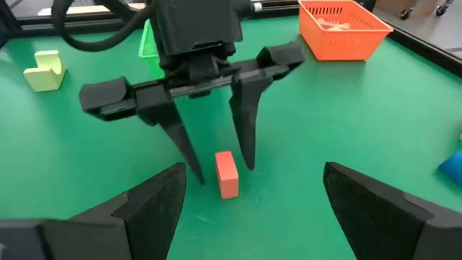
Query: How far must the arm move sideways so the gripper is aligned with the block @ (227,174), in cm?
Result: Left: 1.4 centimeters.
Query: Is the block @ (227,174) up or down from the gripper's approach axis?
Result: Down.
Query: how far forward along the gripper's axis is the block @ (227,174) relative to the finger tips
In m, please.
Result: ~0.073 meters.
